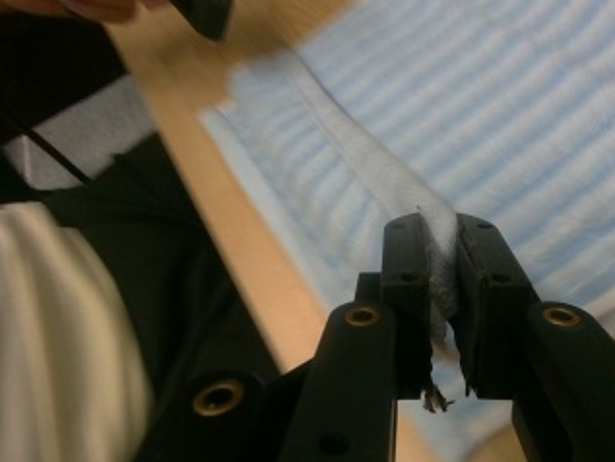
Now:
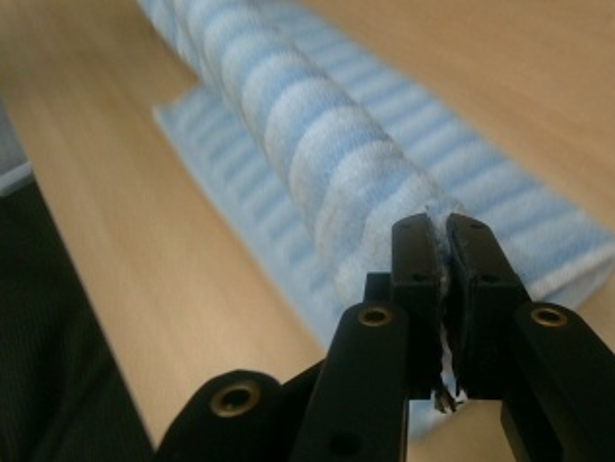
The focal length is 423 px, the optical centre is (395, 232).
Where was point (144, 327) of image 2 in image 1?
[266, 265]
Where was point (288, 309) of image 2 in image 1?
hidden
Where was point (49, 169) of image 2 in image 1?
[173, 129]
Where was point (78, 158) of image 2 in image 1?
[197, 117]
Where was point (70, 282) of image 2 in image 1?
[193, 230]
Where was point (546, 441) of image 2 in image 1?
on the gripper
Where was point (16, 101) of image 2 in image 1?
[143, 74]
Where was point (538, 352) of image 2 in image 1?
on the gripper
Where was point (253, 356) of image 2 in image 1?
hidden
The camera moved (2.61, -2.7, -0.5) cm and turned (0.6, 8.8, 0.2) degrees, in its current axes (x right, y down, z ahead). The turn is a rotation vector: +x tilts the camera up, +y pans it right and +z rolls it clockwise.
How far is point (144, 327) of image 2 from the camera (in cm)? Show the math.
Match in image 1: (266, 265)
Lens distortion: small
With the camera's turn undone = (266, 265) rotated by (-0.6, -8.8, -0.2) degrees = (191, 272)
Disparity in y = 272 − 327 = -55 px
Pixels from centre = 272 − 232 = 40 px
Depth = (focal length × move down − pixels from centre × move ahead) ÷ disparity = (423 × (-2.7) − 40 × (-0.5)) ÷ (-55) = (-1142.1 − (-20)) ÷ (-55) = -1122.1 ÷ (-55) = 20.4 cm
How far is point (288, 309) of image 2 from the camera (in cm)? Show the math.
Match in image 1: hidden, so can't triangulate
Estimated depth ≈ 19.9 cm
